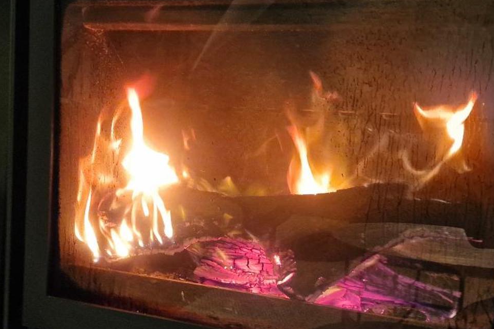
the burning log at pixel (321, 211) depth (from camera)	35.3 inches
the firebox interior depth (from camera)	35.9 inches
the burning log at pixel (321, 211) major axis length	14.1 inches
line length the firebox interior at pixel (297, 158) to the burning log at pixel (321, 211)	2.6 inches
